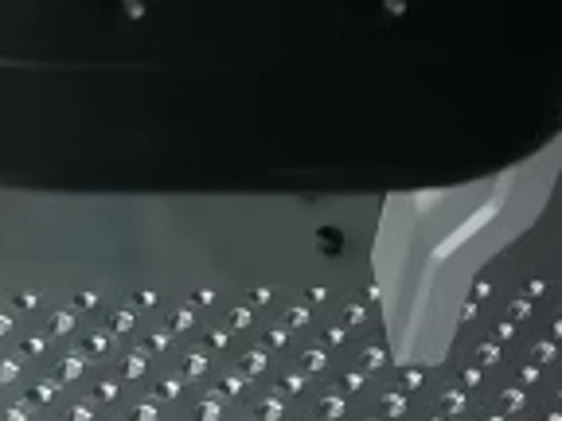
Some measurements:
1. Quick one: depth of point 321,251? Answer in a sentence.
Seen from the camera, point 321,251 lies at a depth of 42.8 centimetres.
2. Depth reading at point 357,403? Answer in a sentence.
The range from the camera to point 357,403 is 37.5 centimetres.
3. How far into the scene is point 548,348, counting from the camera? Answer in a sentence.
Point 548,348 appears at a camera distance of 41.4 centimetres.
